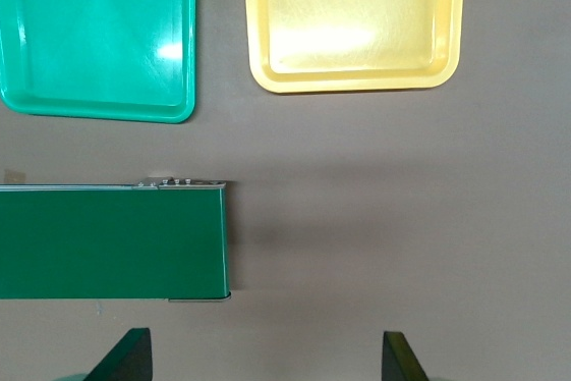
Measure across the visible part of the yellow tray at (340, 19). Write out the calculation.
True size: about 26.7 cm
Edge pixels: (247, 21), (460, 21)
Apparent size = 460 - 247 = 213 px
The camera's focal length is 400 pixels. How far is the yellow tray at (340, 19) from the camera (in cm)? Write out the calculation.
Distance = focal length * true size / apparent size = 400 * 26.7 / 213 = 50.1 cm
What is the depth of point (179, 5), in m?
0.501
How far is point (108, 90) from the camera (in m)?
0.526
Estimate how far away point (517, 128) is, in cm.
54.1
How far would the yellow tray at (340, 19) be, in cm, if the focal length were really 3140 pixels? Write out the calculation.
Distance = focal length * true size / apparent size = 3140 * 26.7 / 213 = 393.6 cm
